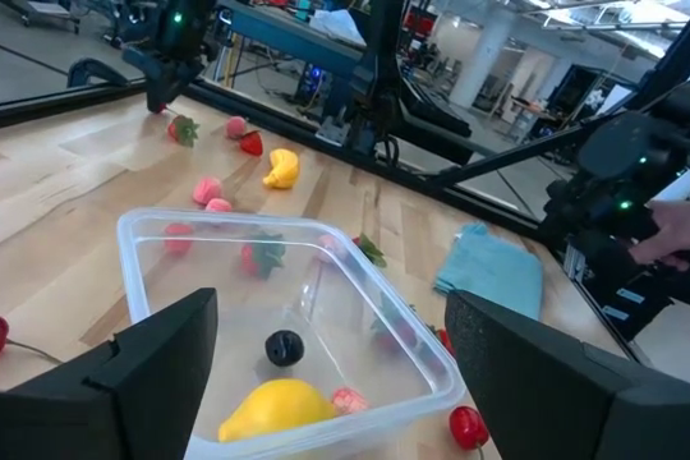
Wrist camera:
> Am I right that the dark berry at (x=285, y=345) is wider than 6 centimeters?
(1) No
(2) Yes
(1)
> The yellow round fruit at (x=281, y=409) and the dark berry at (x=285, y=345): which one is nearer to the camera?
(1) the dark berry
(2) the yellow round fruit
(2)
